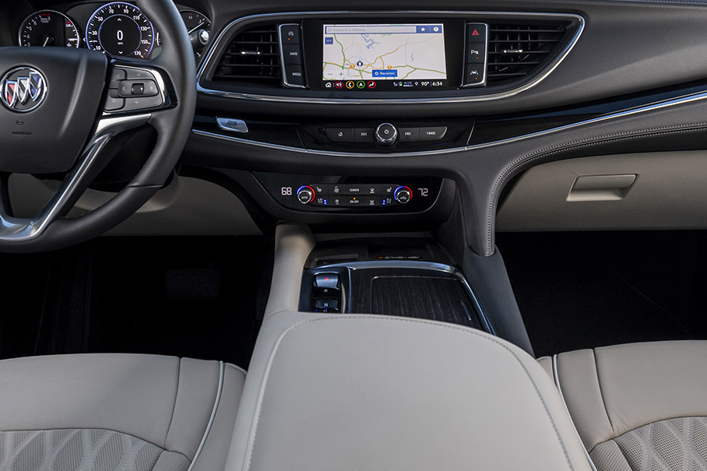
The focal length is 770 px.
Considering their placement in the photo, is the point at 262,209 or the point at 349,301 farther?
the point at 262,209

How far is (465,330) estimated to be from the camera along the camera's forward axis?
1.06 metres

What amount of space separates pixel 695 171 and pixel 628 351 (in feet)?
2.29

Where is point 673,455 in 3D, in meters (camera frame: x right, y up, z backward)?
(0.52, -0.35, -1.29)

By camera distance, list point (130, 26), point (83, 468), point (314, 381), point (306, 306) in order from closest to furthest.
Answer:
point (314, 381)
point (83, 468)
point (306, 306)
point (130, 26)

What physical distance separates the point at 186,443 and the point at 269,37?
924 millimetres

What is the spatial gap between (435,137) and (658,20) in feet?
1.98

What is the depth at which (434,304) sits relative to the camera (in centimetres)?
155

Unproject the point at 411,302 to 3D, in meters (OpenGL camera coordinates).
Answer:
(0.12, -0.13, -1.56)

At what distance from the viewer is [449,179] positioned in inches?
74.2

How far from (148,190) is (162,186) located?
0.14ft

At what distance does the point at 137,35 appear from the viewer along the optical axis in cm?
184

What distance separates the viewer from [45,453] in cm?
131

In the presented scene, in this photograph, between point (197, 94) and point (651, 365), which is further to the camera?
point (197, 94)

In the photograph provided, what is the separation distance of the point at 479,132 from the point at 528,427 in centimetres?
112

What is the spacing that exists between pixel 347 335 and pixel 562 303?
1.61 meters

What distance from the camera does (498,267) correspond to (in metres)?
1.76

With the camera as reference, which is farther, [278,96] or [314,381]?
[278,96]

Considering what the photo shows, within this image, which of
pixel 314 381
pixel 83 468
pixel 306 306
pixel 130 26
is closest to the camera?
pixel 314 381

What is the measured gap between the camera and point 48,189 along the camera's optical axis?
6.64ft

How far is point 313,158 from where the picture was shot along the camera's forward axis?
185cm

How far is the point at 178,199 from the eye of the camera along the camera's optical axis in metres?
2.06

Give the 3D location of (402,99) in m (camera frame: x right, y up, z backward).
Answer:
(0.12, 0.33, -1.80)
